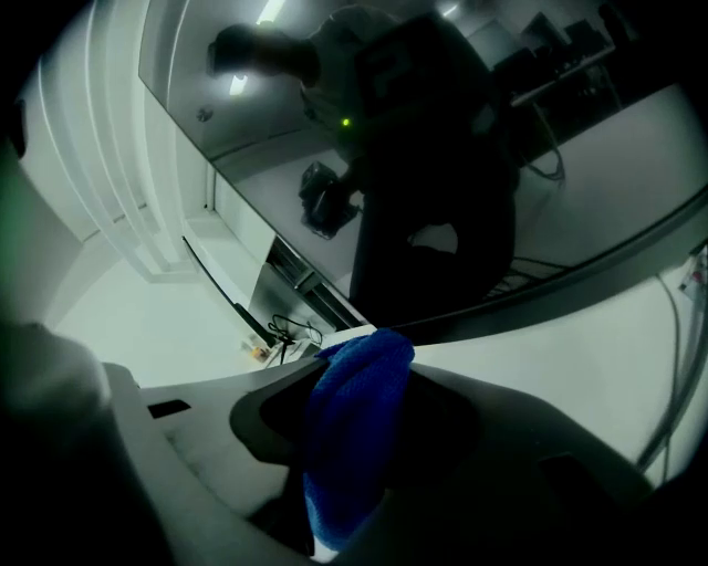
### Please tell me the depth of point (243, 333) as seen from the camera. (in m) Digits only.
0.975

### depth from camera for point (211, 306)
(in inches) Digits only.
37.3

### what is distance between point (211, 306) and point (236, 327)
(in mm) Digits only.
232

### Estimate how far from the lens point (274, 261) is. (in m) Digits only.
1.090

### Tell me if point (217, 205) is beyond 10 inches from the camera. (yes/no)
yes

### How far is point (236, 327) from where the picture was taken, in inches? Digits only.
38.7

